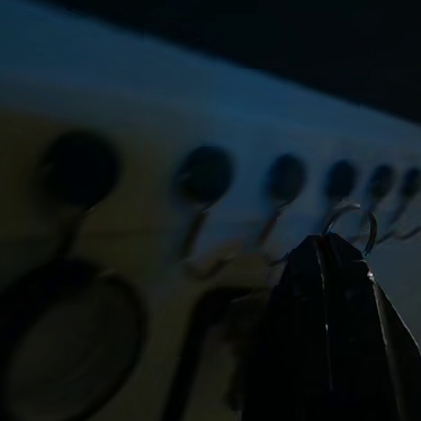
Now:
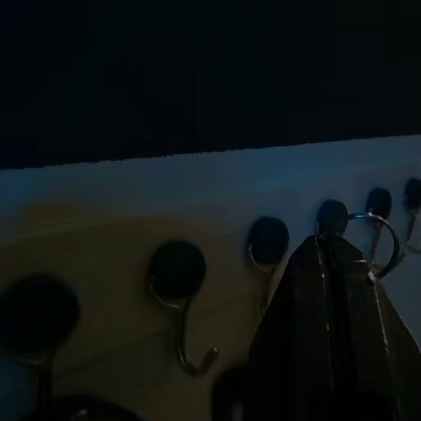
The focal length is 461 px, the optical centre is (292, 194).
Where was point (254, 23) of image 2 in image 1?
out of view
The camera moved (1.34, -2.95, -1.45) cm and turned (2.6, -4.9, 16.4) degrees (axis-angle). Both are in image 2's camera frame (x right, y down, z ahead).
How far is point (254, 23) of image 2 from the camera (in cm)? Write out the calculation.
Match in image 1: out of view, so can't triangulate
Estimated depth ~ 20.4 cm
